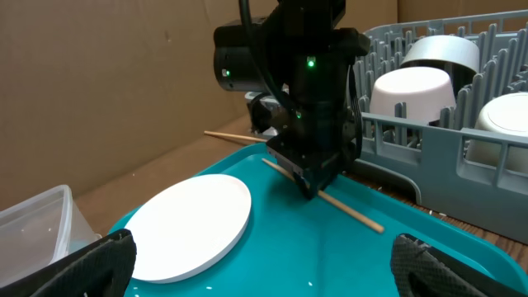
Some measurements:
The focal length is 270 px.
The forward offset of the white plate at x=186, y=227 from the gripper's fingertips along the gripper's axis is 21.0 centimeters.
The white plate at x=186, y=227 lies to the gripper's left.
